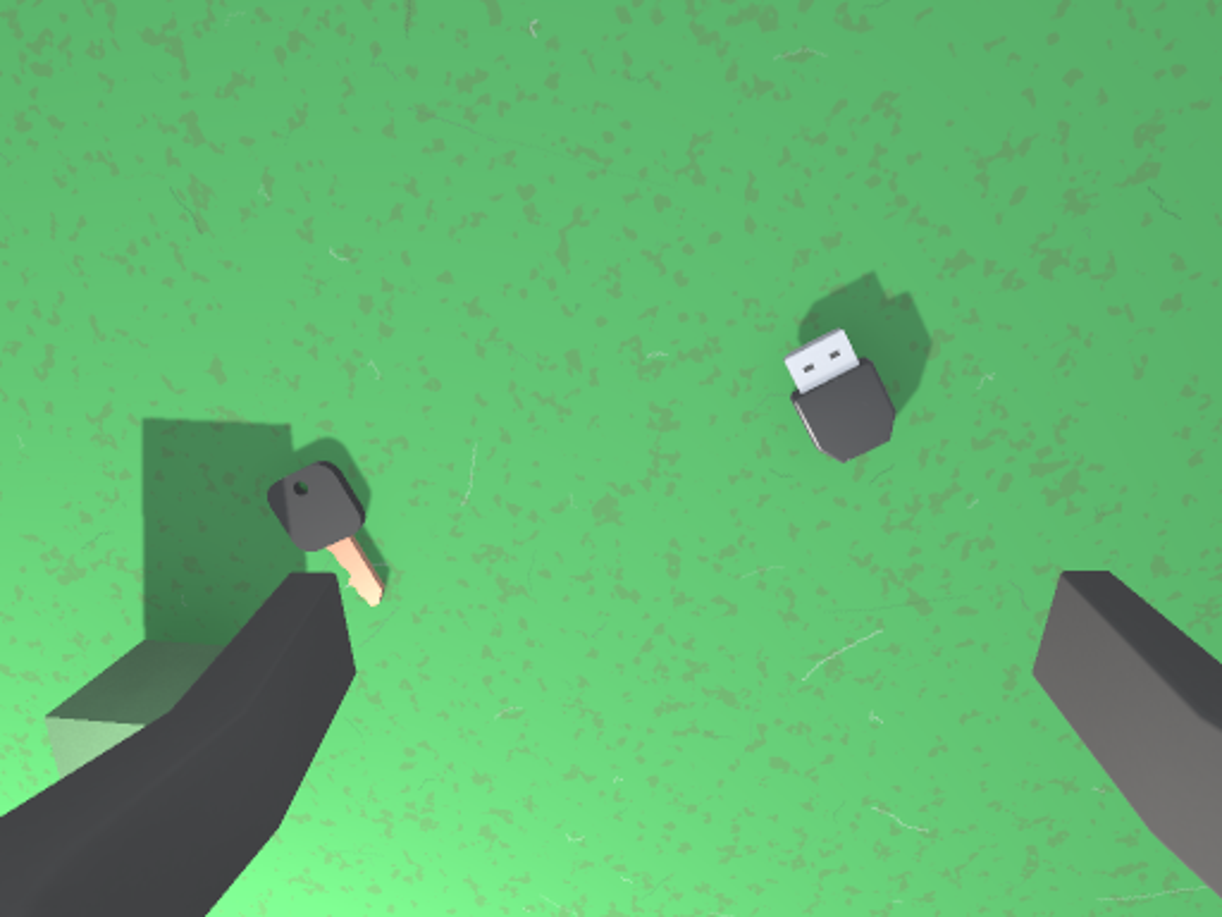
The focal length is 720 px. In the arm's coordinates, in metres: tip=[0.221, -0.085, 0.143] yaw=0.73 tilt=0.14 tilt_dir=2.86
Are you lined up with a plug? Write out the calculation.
Plug: at (838, 397)
Spot straight below the gripper: (688, 476)
Gap right in the picture ≈ 0.033 m
Gap up in the picture ≈ 0.022 m
Picture right, in the arm's axes = (cos(yaw), sin(yaw)) = (cos(0.73), sin(0.73)) = (0.745, 0.667)
Picture up, in the arm's axes = (-sin(yaw), cos(yaw)) = (-0.667, 0.745)
Move = gap right × picture right + gap up × picture up = 0.033 × (0.745, 0.667) + 0.022 × (-0.667, 0.745) = (0.010, 0.038) m
New position = tip + move = (0.221, -0.085) + (0.010, 0.038) = (0.231, -0.047) m
Distance to move = √(0.010² + 0.038²) = 0.039 m
Lined up (within 0.02 m)? 0.039 ≥ 0.02, so no
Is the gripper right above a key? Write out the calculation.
Key: at (325, 521)
Spot straight below the gripper: (688, 476)
Gap right in the picture ≈ -0.093 m
Gap up in the picture ≈ -0.014 m
Picture right, in the arm's axes = (cos(yaw), sin(yaw)) = (cos(0.73), sin(0.73)) = (0.745, 0.667)
Picture up, in the arm's axes = (-sin(yaw), cos(yaw)) = (-0.667, 0.745)
Move = gap right × picture right + gap up × picture up = -0.093 × (0.745, 0.667) + (-0.014) × (-0.667, 0.745) = (-0.060, -0.072) m
New position = tip + move = (0.221, -0.085) + (-0.060, -0.072) = (0.161, -0.157) m
Distance to move = √((-0.060)² + (-0.072)²) = 0.094 m
Lined up (within 0.02 m)? 0.094 ≥ 0.02, so no
